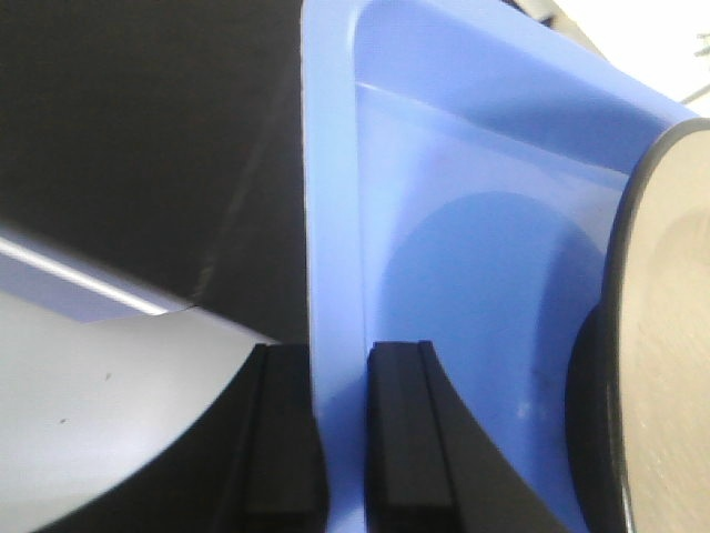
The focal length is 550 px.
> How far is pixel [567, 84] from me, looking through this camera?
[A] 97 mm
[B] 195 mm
B
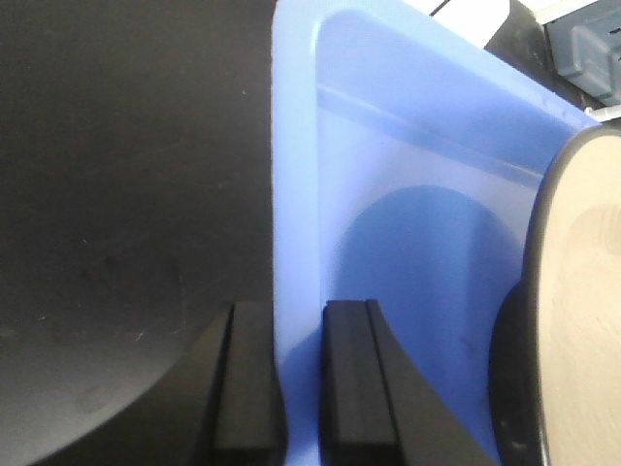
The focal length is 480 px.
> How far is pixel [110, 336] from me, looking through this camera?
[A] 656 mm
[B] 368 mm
B
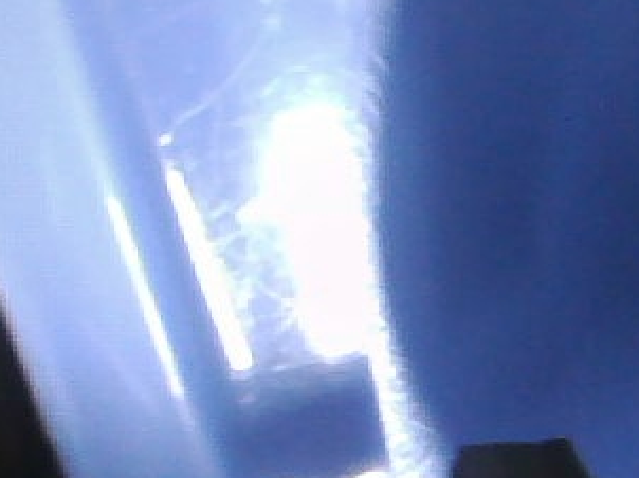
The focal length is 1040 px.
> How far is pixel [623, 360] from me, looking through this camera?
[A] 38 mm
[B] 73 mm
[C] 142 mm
C
